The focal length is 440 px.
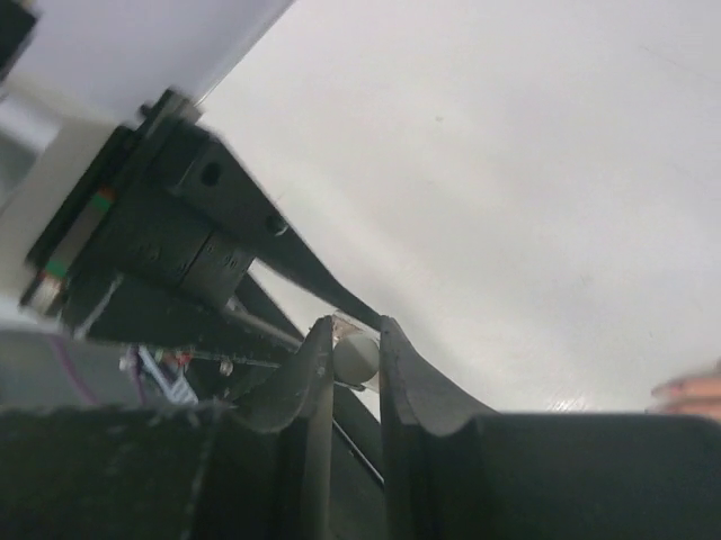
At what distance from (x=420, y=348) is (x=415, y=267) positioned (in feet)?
0.268

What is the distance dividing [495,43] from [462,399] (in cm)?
50.4

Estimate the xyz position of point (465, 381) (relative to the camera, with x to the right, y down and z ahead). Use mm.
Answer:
(96, 98, 405)

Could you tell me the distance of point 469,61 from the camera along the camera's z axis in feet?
1.590

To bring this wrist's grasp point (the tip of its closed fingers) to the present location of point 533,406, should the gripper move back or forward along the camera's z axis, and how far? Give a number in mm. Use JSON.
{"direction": "forward", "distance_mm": 232}

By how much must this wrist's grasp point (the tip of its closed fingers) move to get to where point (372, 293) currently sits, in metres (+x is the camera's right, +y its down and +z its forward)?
(0.012, 0.000, 0.306)

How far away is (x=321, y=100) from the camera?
536 mm

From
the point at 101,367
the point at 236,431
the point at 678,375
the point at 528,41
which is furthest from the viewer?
the point at 101,367

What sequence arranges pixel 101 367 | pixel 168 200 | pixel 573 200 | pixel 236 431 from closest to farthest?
pixel 236 431 < pixel 168 200 < pixel 573 200 < pixel 101 367

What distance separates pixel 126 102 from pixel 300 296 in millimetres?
395

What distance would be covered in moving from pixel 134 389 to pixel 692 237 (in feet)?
1.948

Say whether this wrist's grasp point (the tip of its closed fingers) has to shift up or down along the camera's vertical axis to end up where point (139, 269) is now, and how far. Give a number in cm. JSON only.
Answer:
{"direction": "up", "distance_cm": 2.0}

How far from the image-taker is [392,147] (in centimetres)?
48.9

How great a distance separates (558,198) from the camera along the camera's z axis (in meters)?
0.418

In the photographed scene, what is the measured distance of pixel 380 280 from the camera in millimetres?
455

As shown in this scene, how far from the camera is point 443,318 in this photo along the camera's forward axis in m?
0.425

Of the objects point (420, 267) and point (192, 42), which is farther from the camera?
point (192, 42)

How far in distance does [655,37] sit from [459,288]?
311mm

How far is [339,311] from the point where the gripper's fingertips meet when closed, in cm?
3.9

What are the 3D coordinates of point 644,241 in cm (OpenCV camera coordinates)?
(25.0, -3.1, 38.5)

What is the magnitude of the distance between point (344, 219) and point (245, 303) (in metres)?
0.148

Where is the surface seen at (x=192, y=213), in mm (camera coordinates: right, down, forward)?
(-57, -21, 147)

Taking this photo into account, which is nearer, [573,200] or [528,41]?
[573,200]

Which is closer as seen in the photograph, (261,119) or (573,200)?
(573,200)

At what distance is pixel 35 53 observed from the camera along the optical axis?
0.505 metres

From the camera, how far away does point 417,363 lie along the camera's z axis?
10.1cm

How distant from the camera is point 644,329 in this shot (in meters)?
0.369
